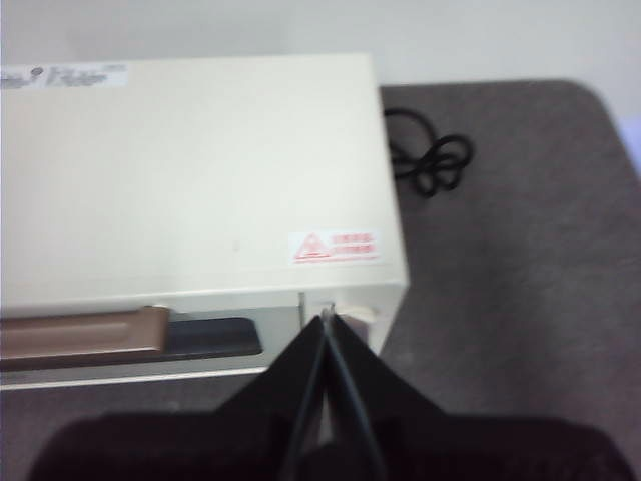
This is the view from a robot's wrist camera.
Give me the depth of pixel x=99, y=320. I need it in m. 0.259 metres
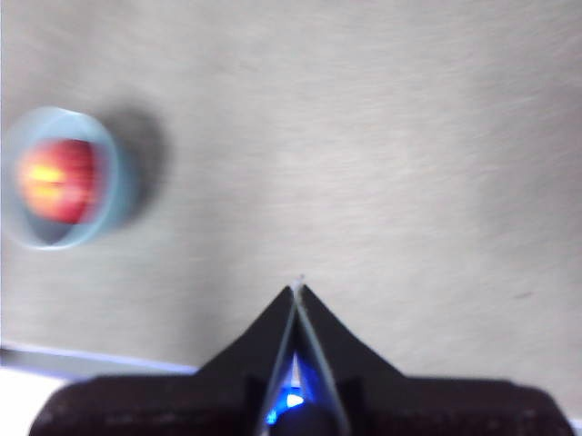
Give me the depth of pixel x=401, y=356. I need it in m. 0.284 metres
